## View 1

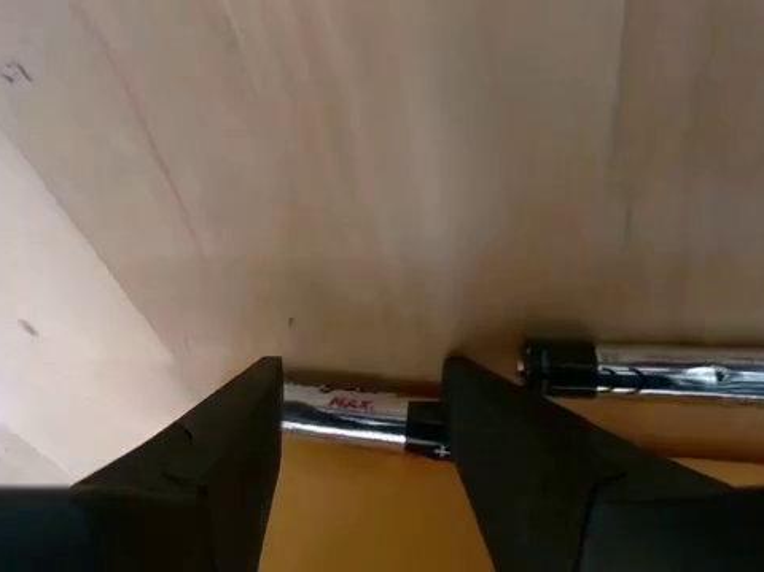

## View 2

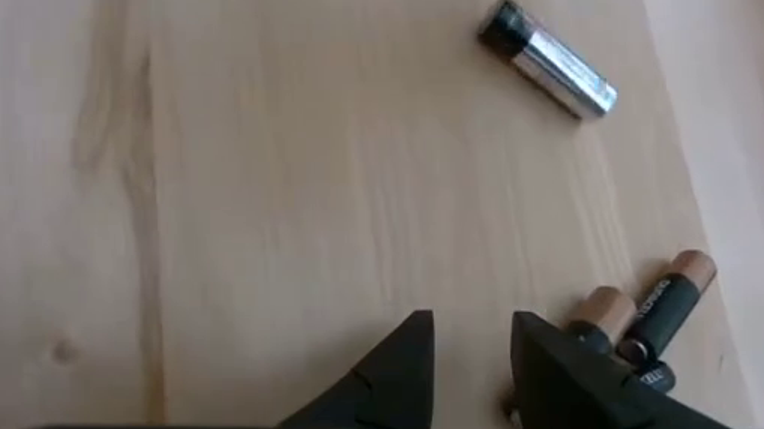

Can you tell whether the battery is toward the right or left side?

Right

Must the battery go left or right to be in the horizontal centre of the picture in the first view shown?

Left

